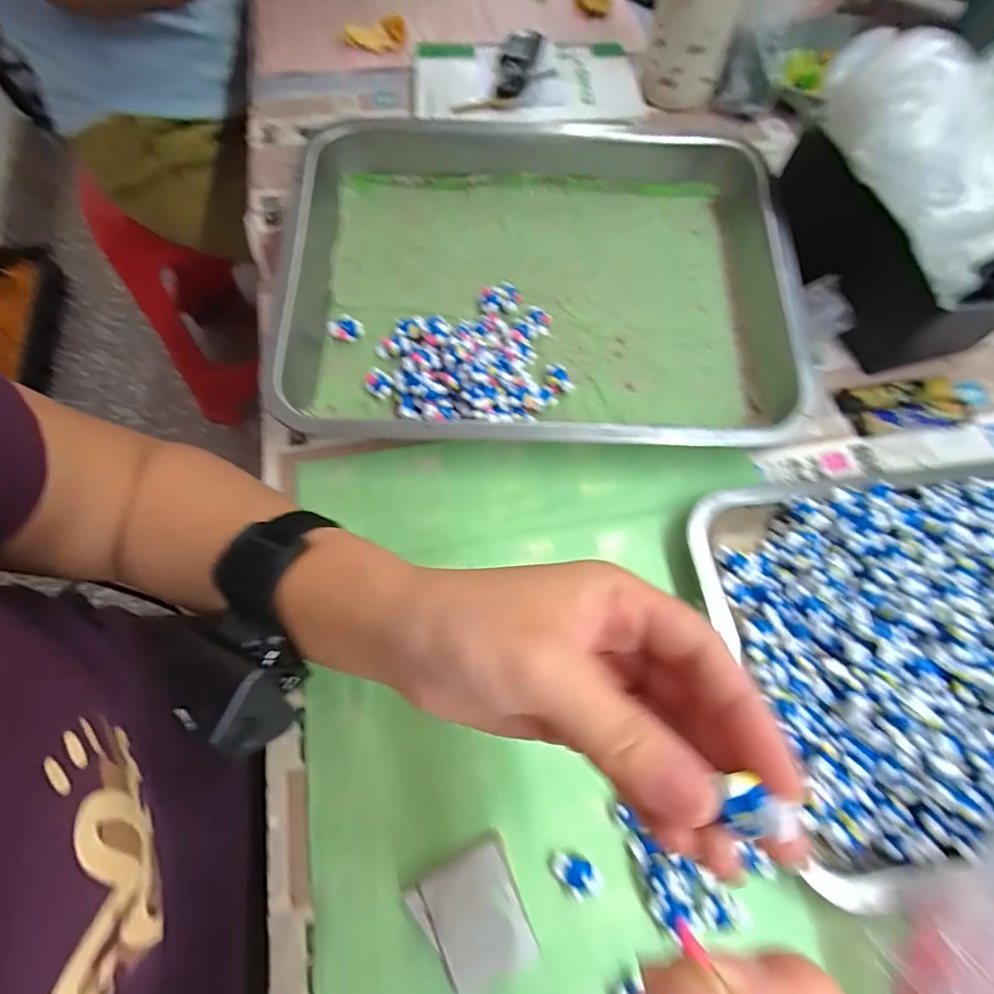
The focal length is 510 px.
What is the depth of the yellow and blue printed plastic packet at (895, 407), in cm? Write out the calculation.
Opposite edges: (841, 413), (964, 398)
Real size ≈ 8.8 cm
Apparent size = √((964 − 841)² + (413 − 398)²) = 124 px
Depth = focal length × real size ÷ apparent size = 510 × 8.8 ÷ 124 = 36.2 cm
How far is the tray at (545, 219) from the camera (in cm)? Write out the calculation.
Opposite edges: (272, 290), (804, 300)
Real size ≈ 38.3 cm
Apparent size = √((804 − 272)² + (300 − 290)²) = 532 px
Depth = focal length × real size ÷ apparent size = 510 × 38.3 ÷ 532 = 36.7 cm
